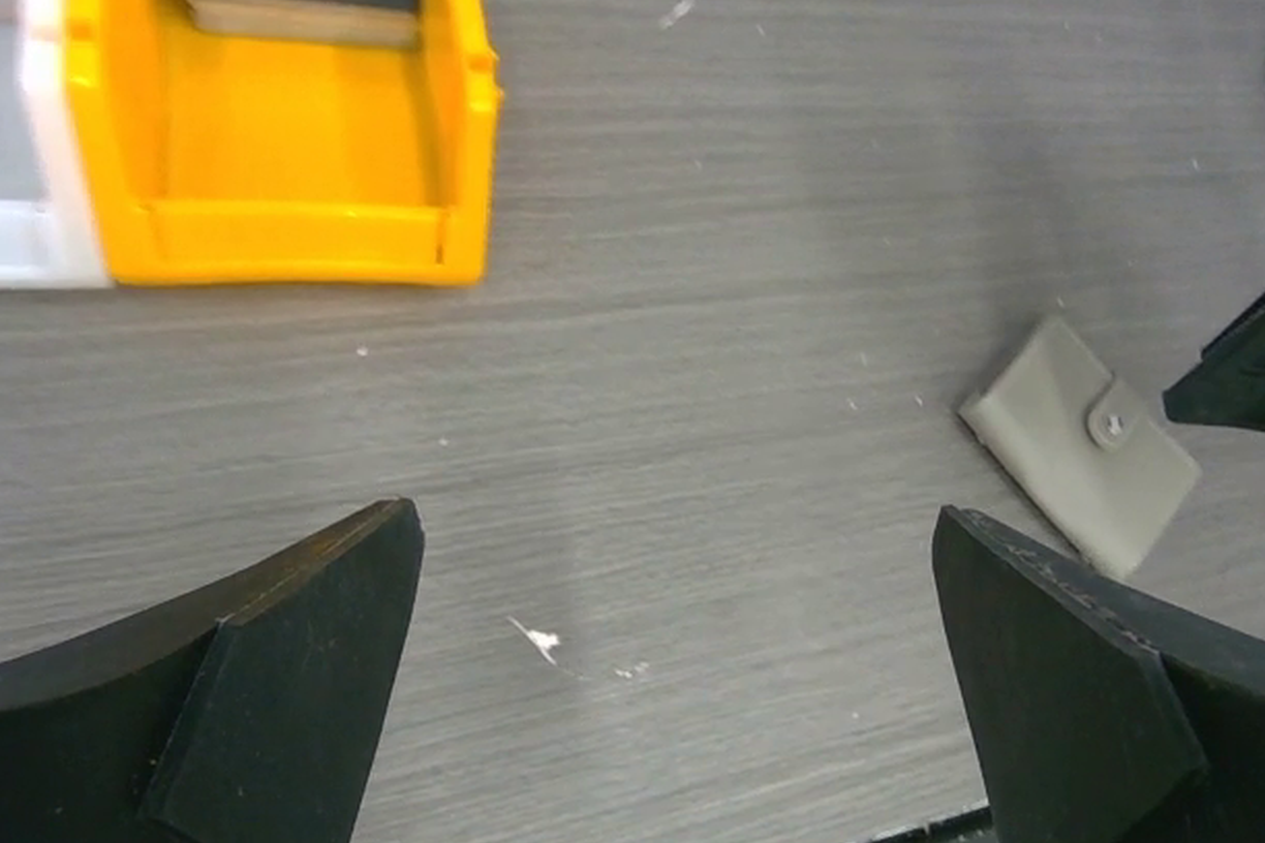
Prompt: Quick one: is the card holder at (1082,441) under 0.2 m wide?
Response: yes

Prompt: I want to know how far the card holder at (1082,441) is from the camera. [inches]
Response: It's 16.6 in away.

